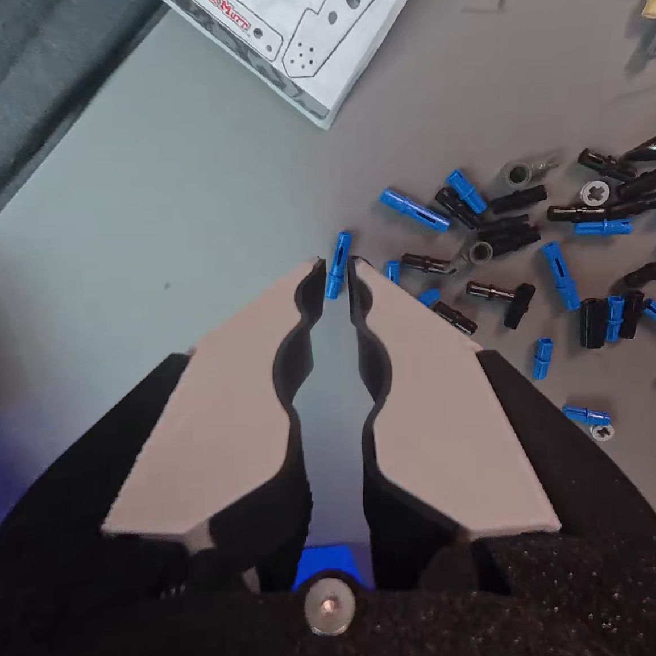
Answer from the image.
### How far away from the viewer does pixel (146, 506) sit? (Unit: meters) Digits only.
0.069

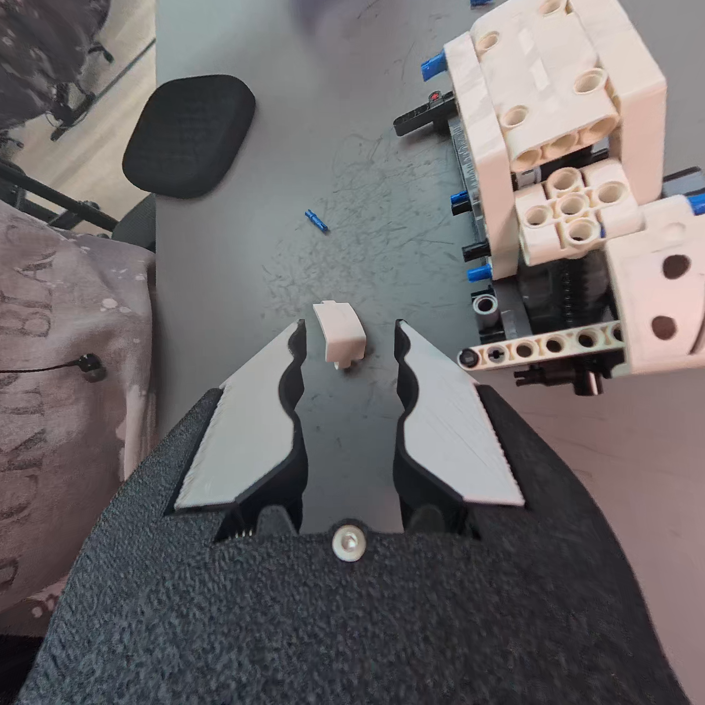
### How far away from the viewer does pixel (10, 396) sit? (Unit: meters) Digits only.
0.183

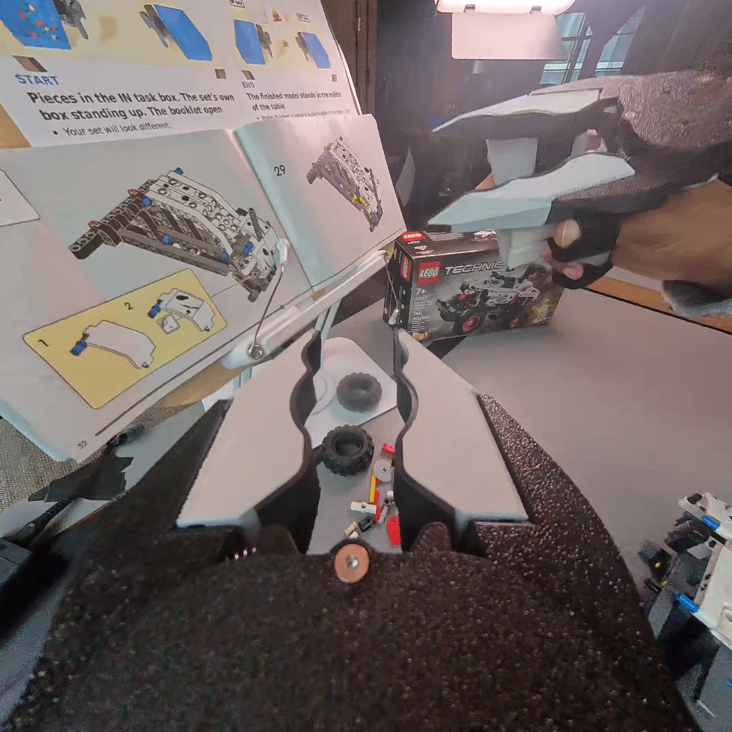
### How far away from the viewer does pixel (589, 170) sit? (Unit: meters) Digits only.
0.159

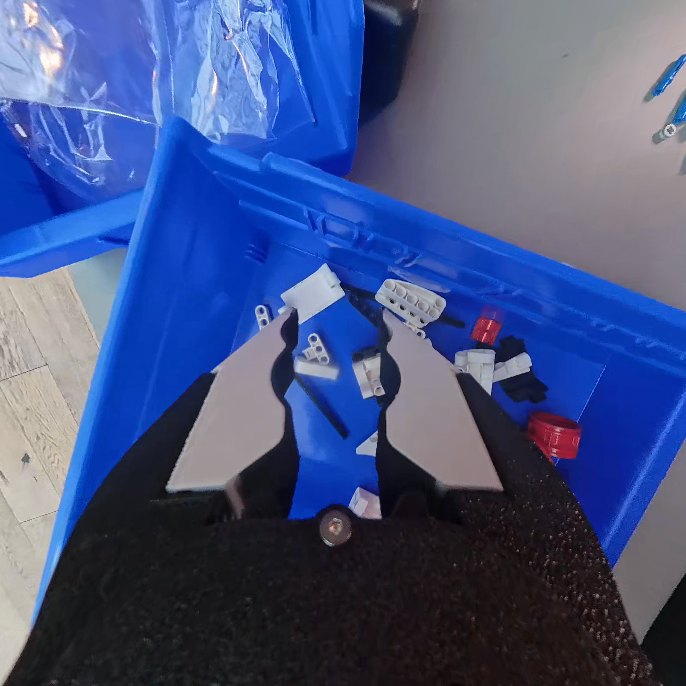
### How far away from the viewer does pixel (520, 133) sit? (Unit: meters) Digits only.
0.191

